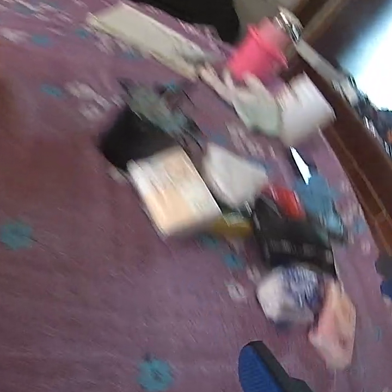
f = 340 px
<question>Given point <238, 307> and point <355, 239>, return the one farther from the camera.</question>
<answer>Point <355, 239>.</answer>
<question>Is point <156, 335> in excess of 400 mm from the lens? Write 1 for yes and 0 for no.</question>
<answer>0</answer>
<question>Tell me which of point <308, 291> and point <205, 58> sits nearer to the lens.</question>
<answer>Point <308, 291>.</answer>
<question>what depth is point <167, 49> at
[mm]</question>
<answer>~532 mm.</answer>
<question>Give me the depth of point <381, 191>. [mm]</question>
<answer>~1011 mm.</answer>
